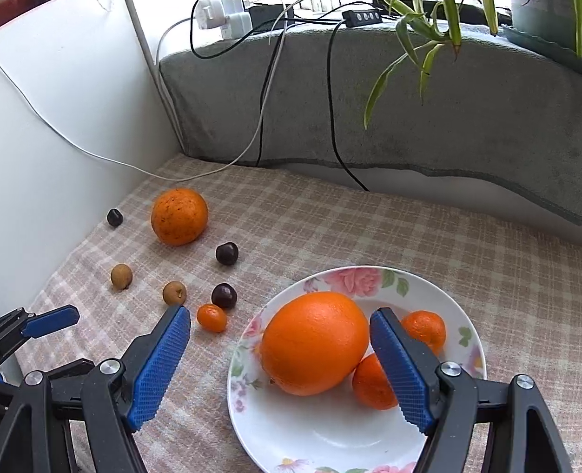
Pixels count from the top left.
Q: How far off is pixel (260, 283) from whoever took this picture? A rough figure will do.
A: 28 cm
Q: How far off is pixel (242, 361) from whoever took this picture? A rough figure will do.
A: 19 cm
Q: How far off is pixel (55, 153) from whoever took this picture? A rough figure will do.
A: 32 cm
